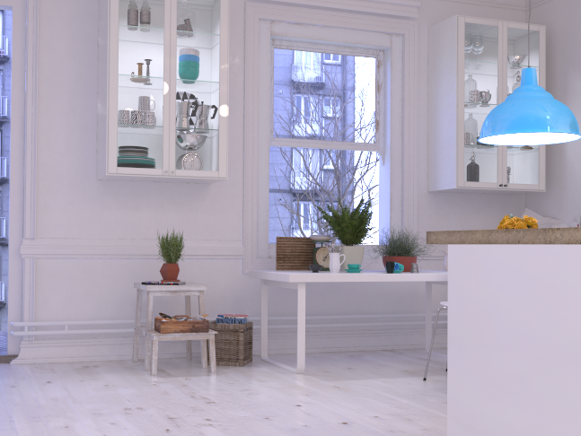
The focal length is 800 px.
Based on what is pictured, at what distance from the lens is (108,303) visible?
17.8 ft

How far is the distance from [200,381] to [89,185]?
1671mm

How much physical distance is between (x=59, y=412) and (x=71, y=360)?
5.34ft

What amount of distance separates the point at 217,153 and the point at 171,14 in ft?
3.16

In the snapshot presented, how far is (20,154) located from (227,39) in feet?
5.24

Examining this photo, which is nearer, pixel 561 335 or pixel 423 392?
pixel 561 335

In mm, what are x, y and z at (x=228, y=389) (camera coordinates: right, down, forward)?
(-339, 940, 4324)

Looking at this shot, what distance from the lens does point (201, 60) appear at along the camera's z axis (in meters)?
5.31

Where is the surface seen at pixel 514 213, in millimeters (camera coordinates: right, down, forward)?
(1857, -32, 6732)

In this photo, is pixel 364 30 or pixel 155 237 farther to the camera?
pixel 364 30

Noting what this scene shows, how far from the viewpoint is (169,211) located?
5.60 meters

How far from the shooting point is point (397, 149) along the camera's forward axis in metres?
6.37

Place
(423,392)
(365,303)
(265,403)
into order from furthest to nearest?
(365,303) > (423,392) > (265,403)

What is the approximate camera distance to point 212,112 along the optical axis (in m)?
5.33

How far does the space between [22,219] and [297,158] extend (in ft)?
15.8

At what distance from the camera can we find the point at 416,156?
251 inches

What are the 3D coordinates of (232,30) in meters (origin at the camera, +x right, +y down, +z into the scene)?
(-0.43, -1.37, 5.82)

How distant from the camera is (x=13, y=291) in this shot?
17.1 feet

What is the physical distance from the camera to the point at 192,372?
16.0 ft

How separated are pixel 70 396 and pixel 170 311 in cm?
160

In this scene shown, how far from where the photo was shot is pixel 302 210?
31.6 feet

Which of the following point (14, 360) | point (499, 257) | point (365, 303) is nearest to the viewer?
point (499, 257)

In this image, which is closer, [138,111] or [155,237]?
[138,111]
